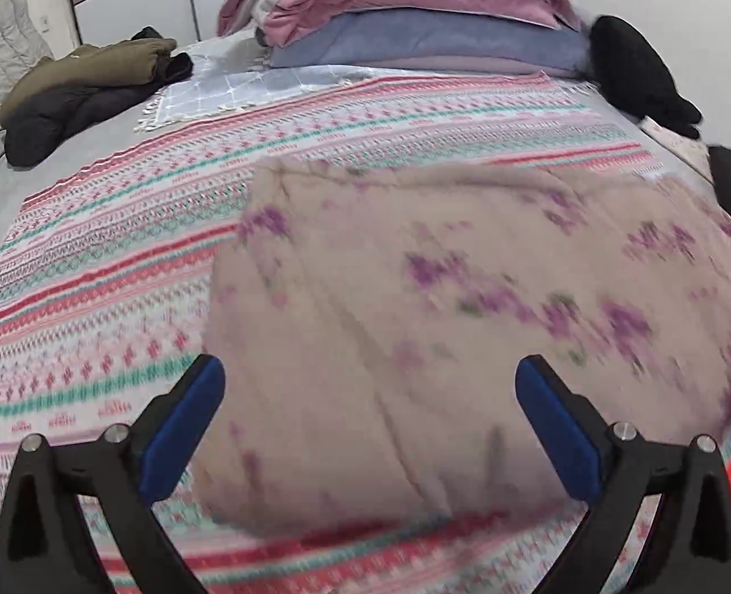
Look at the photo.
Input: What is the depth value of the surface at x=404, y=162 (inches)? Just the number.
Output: 15.1
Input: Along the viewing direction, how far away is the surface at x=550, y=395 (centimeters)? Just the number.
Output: 8.8
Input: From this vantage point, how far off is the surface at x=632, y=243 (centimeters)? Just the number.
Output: 23.4
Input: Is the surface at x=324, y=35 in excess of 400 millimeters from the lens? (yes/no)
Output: yes
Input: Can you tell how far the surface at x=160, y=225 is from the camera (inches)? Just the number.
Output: 12.6
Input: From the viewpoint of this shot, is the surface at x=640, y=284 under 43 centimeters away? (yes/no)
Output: yes
